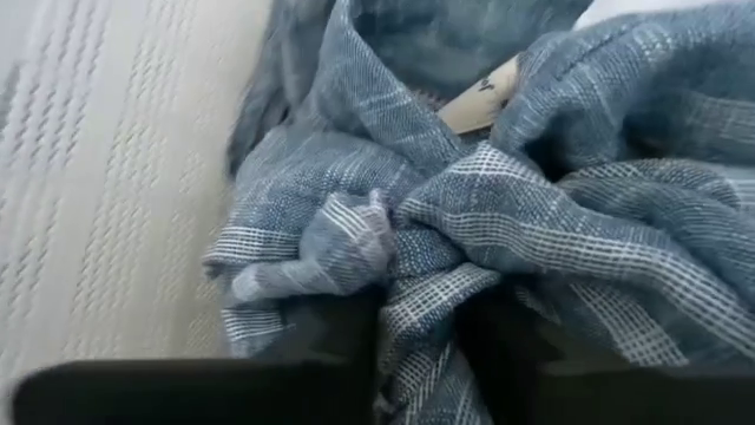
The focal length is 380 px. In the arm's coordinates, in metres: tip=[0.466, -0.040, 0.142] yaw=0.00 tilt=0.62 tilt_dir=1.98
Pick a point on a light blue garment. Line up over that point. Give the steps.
Light blue garment: at (415, 309)
Going straight down, the gripper lands at: (415, 280)
Error right in the image ≈ 0.005 m
Error up in the image ≈ -0.007 m
Image right, in the arm's axes = (cos(yaw), sin(yaw)) = (cos(0.00), sin(0.00)) = (1.000, 0.000)
Image up, in the arm's axes = (-sin(yaw), cos(yaw)) = (0.000, 1.000)
Move = error right × image right + error up × image up = 0.005 × (1.000, 0.000) + (-0.007) × (0.000, 1.000) = (0.005, -0.007) m
New position = tip + move = (0.466, -0.040) + (0.005, -0.007) = (0.471, -0.047) m
Length of the move = √(0.005² + (-0.007)²) = 0.009 m
Lined up before moving (within 0.02 m)? 0.009 < 0.02, so yes
